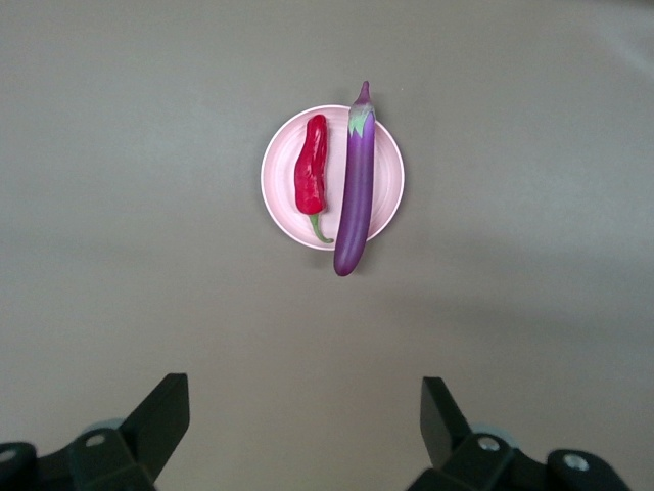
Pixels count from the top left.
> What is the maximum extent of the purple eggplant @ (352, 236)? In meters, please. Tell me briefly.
I'd put the purple eggplant @ (352, 236) at 0.251 m.
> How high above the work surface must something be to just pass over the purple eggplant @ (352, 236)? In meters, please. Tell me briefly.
It reaches 0.064 m.
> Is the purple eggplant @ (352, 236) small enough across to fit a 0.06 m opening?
yes
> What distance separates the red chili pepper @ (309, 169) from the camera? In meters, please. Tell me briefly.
0.532 m or so.
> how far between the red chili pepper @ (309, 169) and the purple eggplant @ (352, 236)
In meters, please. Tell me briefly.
Roughly 0.108 m in a straight line.
